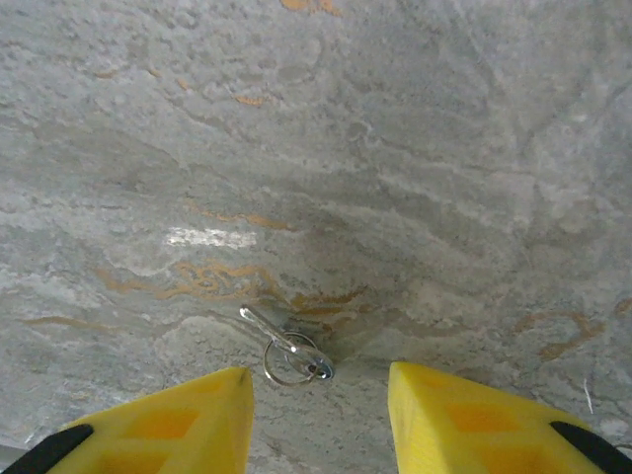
Operator: I'd like the distance from the camera to the marble table @ [415, 178]. No need to be exact.
Robot: 8 centimetres
Operator: Estimate depth: pixel [157, 111]. No need to be exact.
Robot: 9 centimetres
Operator: How far does the key @ [289, 344] lie from the point of view of this shot? No need to be exact.
Robot: 10 centimetres
Operator: Depth to pixel [372, 345], please. No need to be exact.
Robot: 10 centimetres
Operator: What is the depth value of pixel [420, 192]? No need to be exact.
Robot: 8 centimetres
